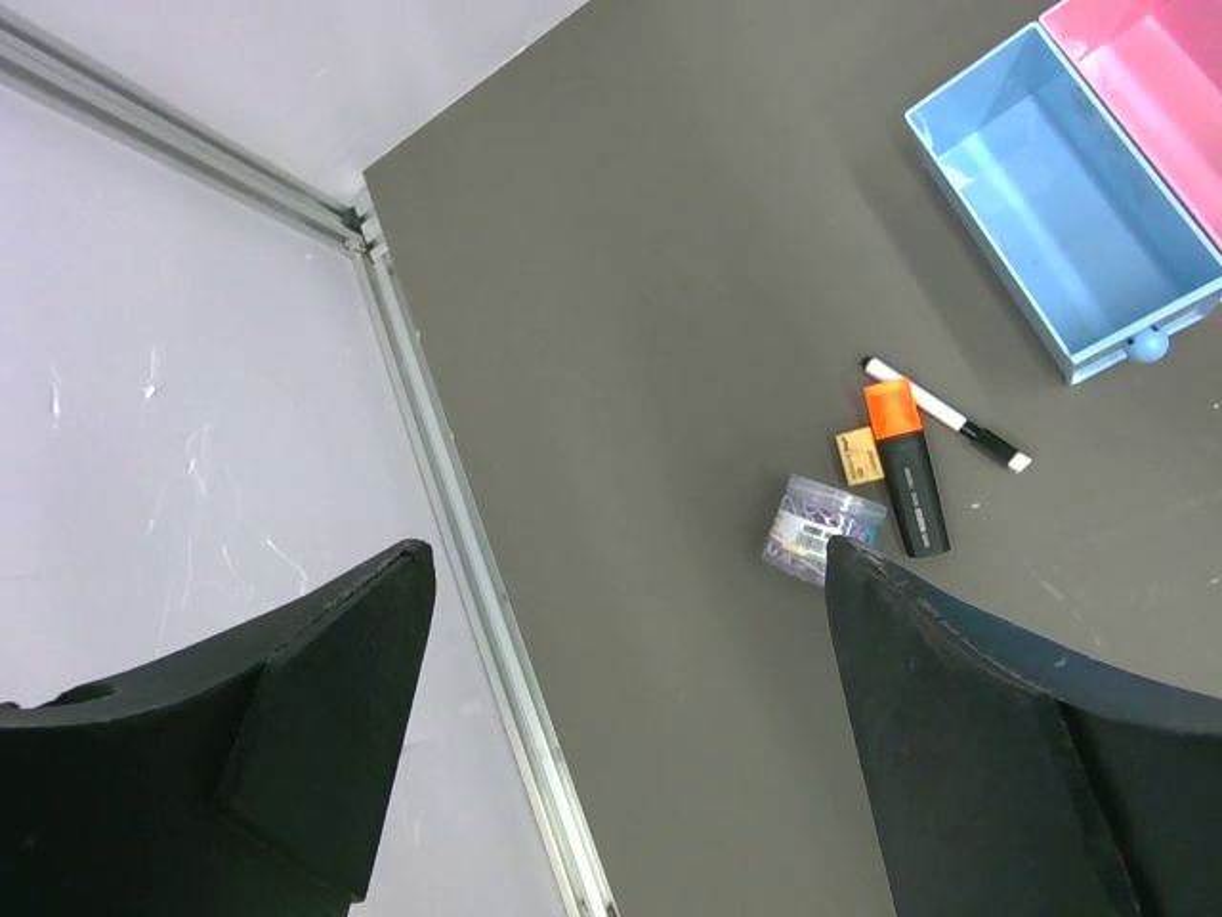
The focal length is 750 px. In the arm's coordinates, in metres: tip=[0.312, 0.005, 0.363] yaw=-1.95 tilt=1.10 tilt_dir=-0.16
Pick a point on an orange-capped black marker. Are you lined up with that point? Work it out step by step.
Orange-capped black marker: at (898, 425)
Going straight down, the gripper lands at: (858, 582)
Offset right in the image ≈ 0.032 m
Offset up in the image ≈ 0.090 m
Image right, in the arm's axes = (cos(yaw), sin(yaw)) = (cos(-1.95), sin(-1.95)) = (-0.370, -0.929)
Image up, in the arm's axes = (-sin(yaw), cos(yaw)) = (0.929, -0.370)
Move = offset right * image right + offset up * image up = 0.032 * (-0.370, -0.929) + 0.090 * (0.929, -0.370) = (0.072, -0.063) m
Goal = tip + move = (0.312, 0.005) + (0.072, -0.063) = (0.384, -0.058) m
Length of the move = sqrt(0.072^2 + (-0.063)^2) = 0.096 m
Lined up (within 0.02 m)? 0.096 >= 0.02, so no
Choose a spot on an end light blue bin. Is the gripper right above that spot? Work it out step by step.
End light blue bin: at (1096, 249)
Going straight down, the gripper lands at: (858, 582)
Offset right in the image ≈ 0.145 m
Offset up in the image ≈ 0.185 m
Image right, in the arm's axes = (cos(yaw), sin(yaw)) = (cos(-1.95), sin(-1.95)) = (-0.370, -0.929)
Image up, in the arm's axes = (-sin(yaw), cos(yaw)) = (0.929, -0.370)
Move = offset right * image right + offset up * image up = 0.145 * (-0.370, -0.929) + 0.185 * (0.929, -0.370) = (0.118, -0.203) m
Goal = tip + move = (0.312, 0.005) + (0.118, -0.203) = (0.430, -0.198) m
Length of the move = sqrt(0.118^2 + (-0.203)^2) = 0.235 m
Lined up (within 0.02 m)? 0.235 >= 0.02, so no
